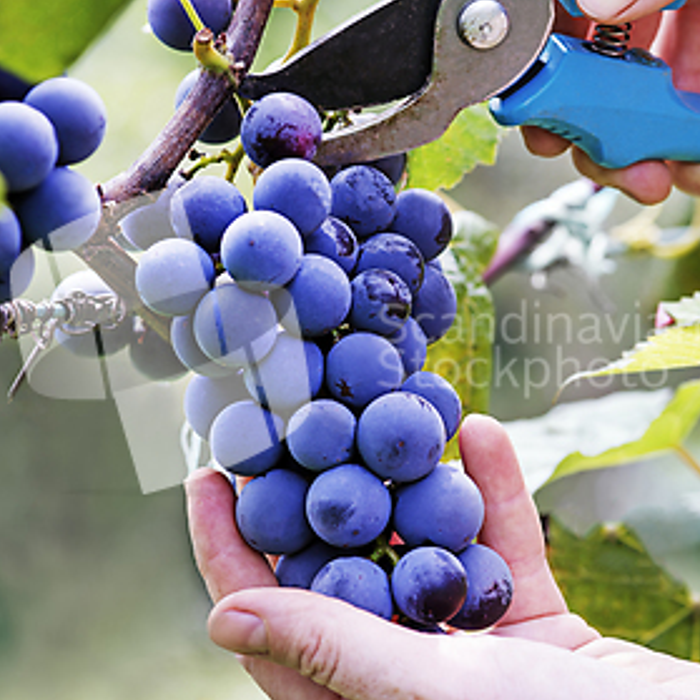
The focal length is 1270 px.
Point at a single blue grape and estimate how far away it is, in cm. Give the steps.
Pixel: (440, 510)
Edge pixels: (395, 523), (480, 498)
Apparent size = √((480 − 395)² + (523 − 498)²) = 89 px
Actual size ≈ 1.9 cm
Distance from the camera = focal length × actual size ÷ apparent size = 1270 × 1.9 ÷ 89 = 27.1 cm
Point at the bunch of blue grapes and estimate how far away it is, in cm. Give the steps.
Pixel: (324, 370)
Edge pixels: (244, 119), (430, 631)
Apparent size = √((430 − 244)² + (631 − 119)²) = 545 px
Actual size ≈ 11.9 cm
Distance from the camera = focal length × actual size ÷ apparent size = 1270 × 11.9 ÷ 545 = 27.7 cm
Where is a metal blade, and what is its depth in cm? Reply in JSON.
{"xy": [462, 58], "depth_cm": 31.0}
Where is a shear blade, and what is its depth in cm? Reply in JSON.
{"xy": [365, 53], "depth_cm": 30.4}
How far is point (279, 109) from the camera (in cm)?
27.5
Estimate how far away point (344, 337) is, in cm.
28.3
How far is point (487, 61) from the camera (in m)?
0.311
